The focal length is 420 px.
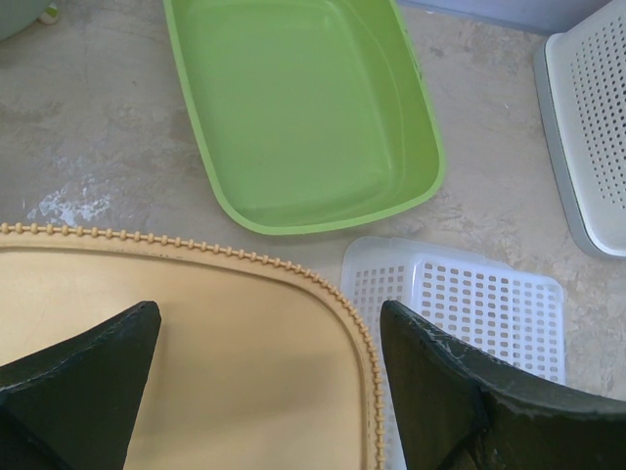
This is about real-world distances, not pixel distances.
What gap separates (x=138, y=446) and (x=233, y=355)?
4.7 cm

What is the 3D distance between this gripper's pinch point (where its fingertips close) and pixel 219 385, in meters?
0.04

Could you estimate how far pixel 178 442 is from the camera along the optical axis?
0.513 ft

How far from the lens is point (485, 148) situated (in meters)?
0.63

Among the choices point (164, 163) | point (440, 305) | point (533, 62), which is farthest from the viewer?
point (533, 62)

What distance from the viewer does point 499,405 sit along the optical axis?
0.241 ft

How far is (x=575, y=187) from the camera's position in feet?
2.09

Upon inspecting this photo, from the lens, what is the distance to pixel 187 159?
1.569 ft

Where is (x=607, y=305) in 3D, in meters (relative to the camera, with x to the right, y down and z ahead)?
(0.436, 0.105, 0.639)

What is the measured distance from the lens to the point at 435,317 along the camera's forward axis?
0.42 meters

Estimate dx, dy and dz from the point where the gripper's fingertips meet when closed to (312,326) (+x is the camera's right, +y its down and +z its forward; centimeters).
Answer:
(1.4, 1.4, 3.4)

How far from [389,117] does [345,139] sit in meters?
0.07

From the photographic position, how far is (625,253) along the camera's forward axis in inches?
24.88

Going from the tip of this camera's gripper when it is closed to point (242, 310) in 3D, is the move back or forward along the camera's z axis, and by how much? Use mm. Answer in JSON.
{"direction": "forward", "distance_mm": 27}

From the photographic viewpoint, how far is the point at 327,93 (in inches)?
21.99

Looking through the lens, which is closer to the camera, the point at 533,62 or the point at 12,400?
the point at 12,400

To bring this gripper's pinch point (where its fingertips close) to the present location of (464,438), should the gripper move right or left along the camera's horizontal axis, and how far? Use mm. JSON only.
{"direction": "right", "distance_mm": 45}

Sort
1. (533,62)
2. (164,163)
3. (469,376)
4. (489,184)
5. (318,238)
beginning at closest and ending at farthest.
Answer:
(469,376) → (164,163) → (318,238) → (489,184) → (533,62)

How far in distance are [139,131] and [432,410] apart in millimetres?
458

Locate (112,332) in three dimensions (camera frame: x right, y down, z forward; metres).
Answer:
(-0.050, 0.024, 0.102)

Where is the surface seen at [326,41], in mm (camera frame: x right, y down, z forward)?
(17, -264, 577)

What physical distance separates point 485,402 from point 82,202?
1.487 ft

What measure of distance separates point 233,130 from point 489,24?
0.47m

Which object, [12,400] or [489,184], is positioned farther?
[489,184]

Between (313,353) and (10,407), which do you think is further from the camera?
(313,353)

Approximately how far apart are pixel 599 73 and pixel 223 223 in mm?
562

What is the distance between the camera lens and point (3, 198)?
408 mm
